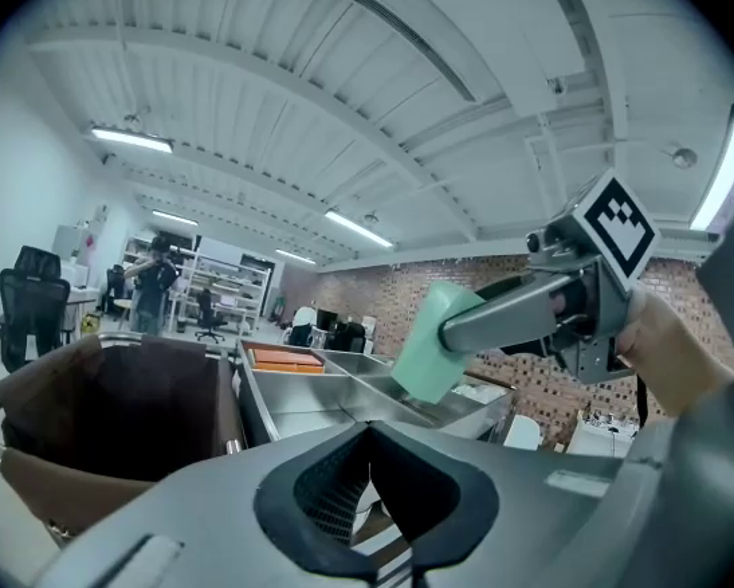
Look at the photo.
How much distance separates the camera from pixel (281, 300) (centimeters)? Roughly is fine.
454 centimeters
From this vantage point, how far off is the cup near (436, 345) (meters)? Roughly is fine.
0.15 meters
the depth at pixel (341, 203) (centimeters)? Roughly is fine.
299 centimeters
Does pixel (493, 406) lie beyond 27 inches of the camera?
no
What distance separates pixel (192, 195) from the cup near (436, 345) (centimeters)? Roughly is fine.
477 centimeters
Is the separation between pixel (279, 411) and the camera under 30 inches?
yes
